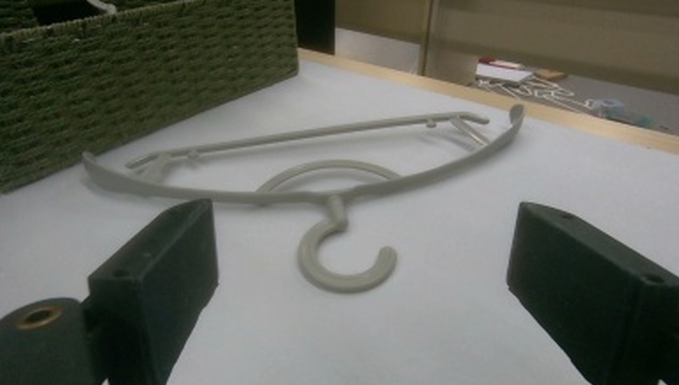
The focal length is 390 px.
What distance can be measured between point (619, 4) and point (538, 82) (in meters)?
0.605

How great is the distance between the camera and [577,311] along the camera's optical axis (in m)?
0.080

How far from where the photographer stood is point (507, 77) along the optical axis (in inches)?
68.58

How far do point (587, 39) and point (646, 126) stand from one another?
28.19 inches

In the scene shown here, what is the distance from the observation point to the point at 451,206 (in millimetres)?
301

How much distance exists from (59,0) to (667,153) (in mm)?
719

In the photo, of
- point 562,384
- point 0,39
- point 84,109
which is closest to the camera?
point 562,384

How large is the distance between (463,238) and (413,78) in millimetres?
327

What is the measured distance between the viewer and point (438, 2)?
54.48 inches

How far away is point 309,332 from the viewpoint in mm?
214

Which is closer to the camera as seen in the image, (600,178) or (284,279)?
(284,279)

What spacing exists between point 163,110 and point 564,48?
52.93 inches

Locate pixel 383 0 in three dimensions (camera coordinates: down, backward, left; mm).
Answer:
(-730, -1470, -168)

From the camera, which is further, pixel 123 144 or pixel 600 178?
pixel 123 144

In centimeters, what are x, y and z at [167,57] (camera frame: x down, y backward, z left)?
(-13.8, -38.9, 17.7)

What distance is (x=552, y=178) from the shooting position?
331 mm

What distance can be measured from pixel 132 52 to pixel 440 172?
1.017 feet

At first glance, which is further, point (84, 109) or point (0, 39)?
point (84, 109)

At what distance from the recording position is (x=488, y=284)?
0.239m

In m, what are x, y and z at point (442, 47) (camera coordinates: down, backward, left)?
(-0.550, -1.466, -0.387)

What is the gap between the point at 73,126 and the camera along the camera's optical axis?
344 millimetres

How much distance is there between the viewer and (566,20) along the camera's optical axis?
1241 millimetres

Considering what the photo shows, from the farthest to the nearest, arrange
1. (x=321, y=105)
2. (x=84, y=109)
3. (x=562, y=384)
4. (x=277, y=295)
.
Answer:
1. (x=321, y=105)
2. (x=84, y=109)
3. (x=277, y=295)
4. (x=562, y=384)
